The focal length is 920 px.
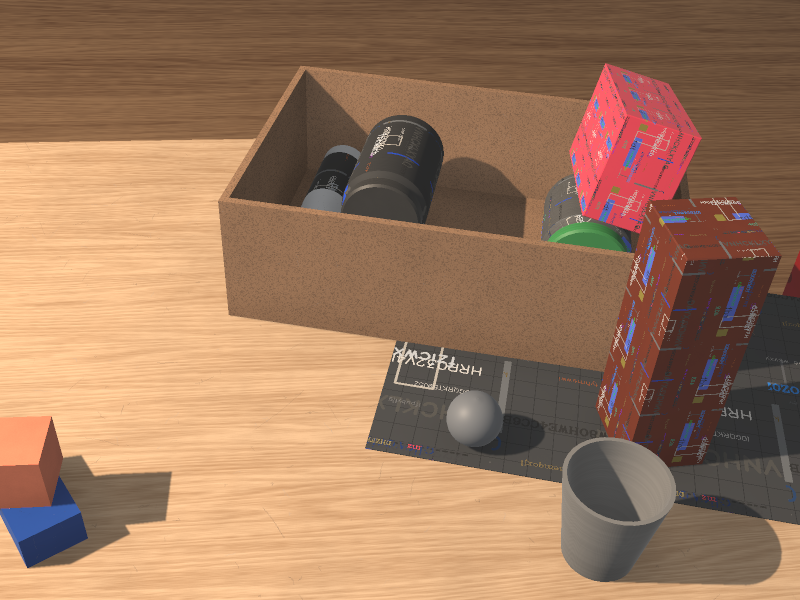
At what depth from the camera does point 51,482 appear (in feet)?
2.010

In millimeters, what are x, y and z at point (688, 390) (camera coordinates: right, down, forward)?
(203, 64, 645)

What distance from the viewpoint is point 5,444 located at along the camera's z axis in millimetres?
595

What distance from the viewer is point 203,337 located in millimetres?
790

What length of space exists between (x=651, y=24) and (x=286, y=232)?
2930 mm

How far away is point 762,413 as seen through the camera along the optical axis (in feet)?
2.455

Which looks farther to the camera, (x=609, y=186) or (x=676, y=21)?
(x=676, y=21)

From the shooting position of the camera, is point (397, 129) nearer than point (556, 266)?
No

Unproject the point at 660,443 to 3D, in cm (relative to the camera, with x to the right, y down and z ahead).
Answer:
(19.3, 10.6, 67.8)

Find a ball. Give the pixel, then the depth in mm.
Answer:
[474,418], 678 mm

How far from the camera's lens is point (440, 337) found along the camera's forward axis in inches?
30.95

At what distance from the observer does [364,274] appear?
758 millimetres

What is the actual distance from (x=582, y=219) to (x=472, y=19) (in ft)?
8.690

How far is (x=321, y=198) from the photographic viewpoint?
0.878m

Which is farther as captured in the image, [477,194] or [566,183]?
[477,194]

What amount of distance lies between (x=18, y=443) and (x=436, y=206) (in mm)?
500

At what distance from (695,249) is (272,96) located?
7.630 feet

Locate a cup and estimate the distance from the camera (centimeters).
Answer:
(614, 494), 63.8 centimeters

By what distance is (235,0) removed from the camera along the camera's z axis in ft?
10.903
